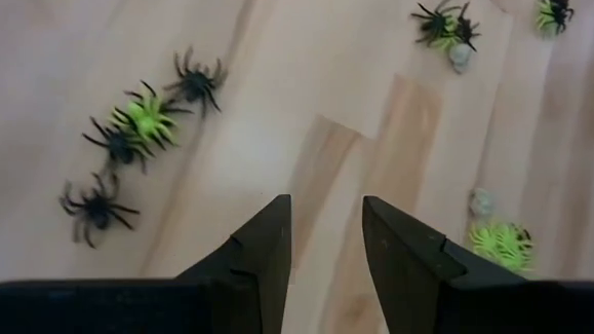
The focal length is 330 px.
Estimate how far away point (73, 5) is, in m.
0.155
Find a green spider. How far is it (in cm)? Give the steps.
Position in the image: (146, 117)
Endpoints: (138, 136), (160, 100)
Apparent size = sqrt((160 - 138)**2 + (136 - 100)**2) = 42 px
True size ~ 2.0 cm
Distance from the camera = focal length * true size / apparent size = 330 * 2.0 / 42 = 15.7 cm
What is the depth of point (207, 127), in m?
0.173
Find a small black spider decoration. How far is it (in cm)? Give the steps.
Position in the image: (123, 143)
Endpoints: (115, 167), (120, 125)
Apparent size = sqrt((120 - 115)**2 + (167 - 125)**2) = 42 px
True size ~ 2.0 cm
Distance from the camera = focal length * true size / apparent size = 330 * 2.0 / 42 = 15.7 cm
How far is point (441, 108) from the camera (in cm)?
22.7
